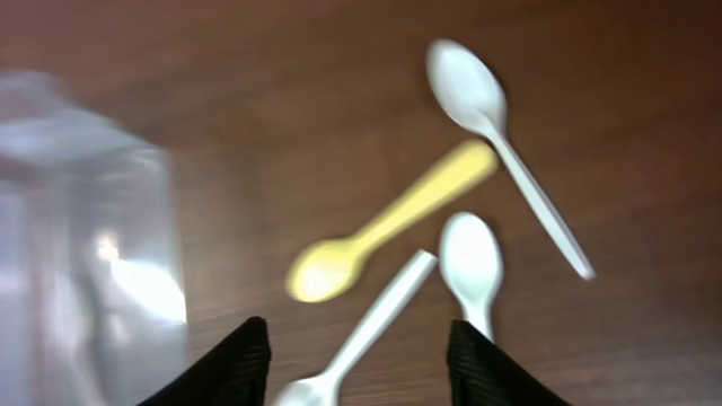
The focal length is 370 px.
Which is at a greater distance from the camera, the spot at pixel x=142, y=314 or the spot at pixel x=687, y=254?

The spot at pixel x=142, y=314.

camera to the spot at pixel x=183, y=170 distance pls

27.9 cm.

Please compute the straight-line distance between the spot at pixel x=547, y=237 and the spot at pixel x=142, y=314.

28.3 cm.

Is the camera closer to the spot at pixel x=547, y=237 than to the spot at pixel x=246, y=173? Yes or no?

Yes.

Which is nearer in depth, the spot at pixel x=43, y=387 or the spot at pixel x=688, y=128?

The spot at pixel x=688, y=128.

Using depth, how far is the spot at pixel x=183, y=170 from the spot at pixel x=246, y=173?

5.3 cm.

